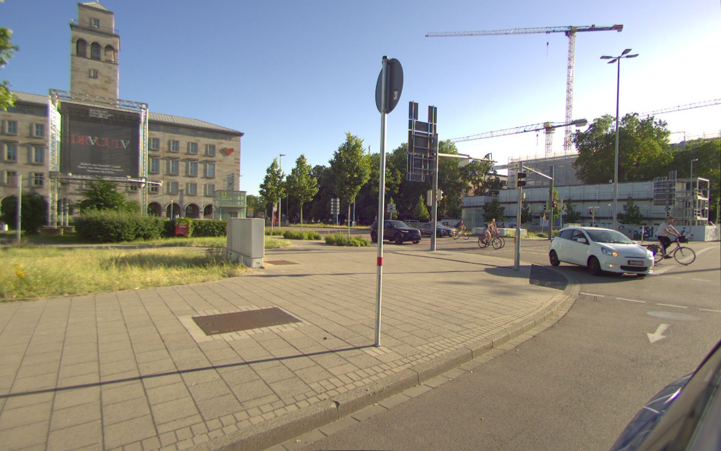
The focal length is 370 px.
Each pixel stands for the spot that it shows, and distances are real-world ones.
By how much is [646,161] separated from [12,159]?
107955 mm

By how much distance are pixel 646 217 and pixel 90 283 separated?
70889 millimetres

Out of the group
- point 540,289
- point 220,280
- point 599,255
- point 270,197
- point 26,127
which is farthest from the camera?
point 26,127

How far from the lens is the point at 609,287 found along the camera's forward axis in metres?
9.17

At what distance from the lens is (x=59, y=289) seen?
633 cm

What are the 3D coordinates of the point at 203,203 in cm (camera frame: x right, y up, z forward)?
(-3235, 370, 7943)

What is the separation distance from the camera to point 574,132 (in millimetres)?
73663

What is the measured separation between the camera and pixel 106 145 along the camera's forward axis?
24230 mm

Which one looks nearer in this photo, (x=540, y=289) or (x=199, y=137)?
(x=540, y=289)

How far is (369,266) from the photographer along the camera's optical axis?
11.6 metres

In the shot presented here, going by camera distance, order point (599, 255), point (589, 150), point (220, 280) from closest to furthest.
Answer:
point (220, 280) < point (599, 255) < point (589, 150)

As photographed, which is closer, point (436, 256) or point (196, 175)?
point (436, 256)

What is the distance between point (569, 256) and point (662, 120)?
76.7 m

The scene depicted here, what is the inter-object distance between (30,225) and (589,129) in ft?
282

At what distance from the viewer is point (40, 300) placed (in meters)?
5.64

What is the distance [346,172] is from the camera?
832 inches

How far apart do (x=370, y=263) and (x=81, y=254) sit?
9.75 meters

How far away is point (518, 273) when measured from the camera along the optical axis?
11.2 metres

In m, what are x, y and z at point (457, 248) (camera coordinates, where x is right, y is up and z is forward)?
(5.63, -1.49, 20.69)

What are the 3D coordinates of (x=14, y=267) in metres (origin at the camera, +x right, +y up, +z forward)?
(-6.55, -0.84, 7.15)

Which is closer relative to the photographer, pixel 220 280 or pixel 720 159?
pixel 220 280

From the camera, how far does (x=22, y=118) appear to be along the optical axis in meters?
63.9

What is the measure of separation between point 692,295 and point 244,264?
10738 mm
